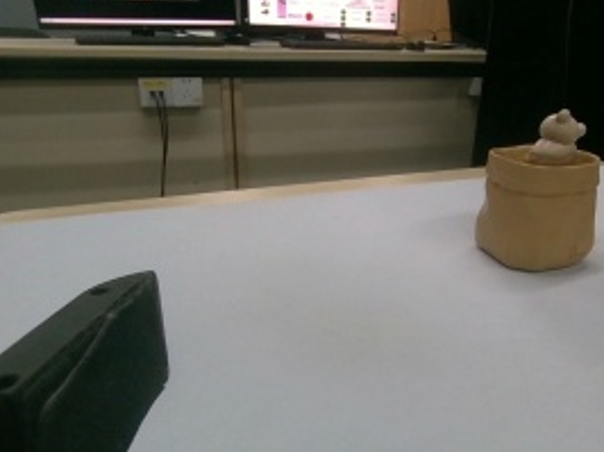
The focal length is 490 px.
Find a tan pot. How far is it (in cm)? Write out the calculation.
Location: (539, 212)
Edge pixels: (484, 204), (593, 212)
Span in the image = sqrt((593 - 484)^2 + (212 - 204)^2) = 109 px
True span ≈ 7.4 cm
Depth = focal length * true span / span in the image = 490 * 7.4 / 109 = 33.3 cm
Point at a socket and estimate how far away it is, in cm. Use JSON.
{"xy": [180, 89], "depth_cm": 137.8}
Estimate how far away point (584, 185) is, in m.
0.331
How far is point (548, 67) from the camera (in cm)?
140.5
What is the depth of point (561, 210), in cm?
33.3
